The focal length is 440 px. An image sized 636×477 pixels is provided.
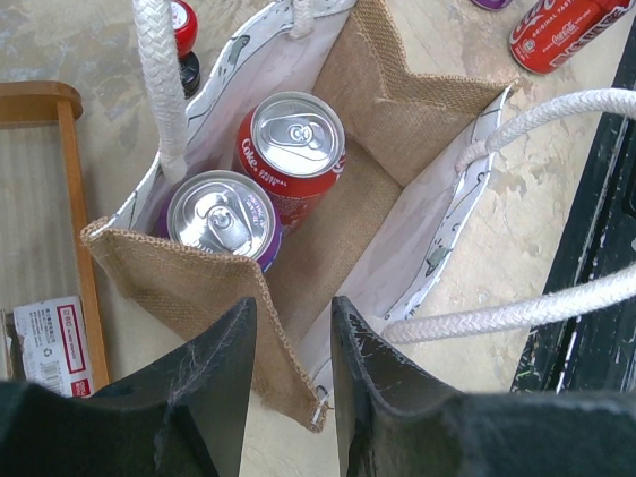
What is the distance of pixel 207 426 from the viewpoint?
0.073m

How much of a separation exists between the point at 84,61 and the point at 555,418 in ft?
1.328

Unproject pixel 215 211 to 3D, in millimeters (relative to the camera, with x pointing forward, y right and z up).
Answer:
(223, -52, 14)

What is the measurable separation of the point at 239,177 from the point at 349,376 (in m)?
0.166

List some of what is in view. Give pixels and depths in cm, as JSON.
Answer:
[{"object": "purple-sided can", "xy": [220, 218], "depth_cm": 22.3}, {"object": "red cola can", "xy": [290, 150], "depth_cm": 24.2}, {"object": "tan-brown canvas bag", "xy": [392, 104], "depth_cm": 26.3}]

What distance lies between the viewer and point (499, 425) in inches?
1.25

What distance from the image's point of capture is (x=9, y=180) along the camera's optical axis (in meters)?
0.306

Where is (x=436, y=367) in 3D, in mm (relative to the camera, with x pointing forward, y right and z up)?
(354, 95, -104)

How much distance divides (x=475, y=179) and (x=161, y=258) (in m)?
0.161

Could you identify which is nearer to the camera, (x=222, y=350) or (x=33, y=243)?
(x=222, y=350)

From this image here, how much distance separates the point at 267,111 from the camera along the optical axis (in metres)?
0.247

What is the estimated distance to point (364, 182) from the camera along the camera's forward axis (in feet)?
1.235

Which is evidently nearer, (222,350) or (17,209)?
(222,350)

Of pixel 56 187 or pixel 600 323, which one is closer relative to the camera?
pixel 56 187

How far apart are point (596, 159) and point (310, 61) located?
1.147 feet

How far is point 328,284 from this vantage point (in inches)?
13.64

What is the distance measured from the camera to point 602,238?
43.3 cm

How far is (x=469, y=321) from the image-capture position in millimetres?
162
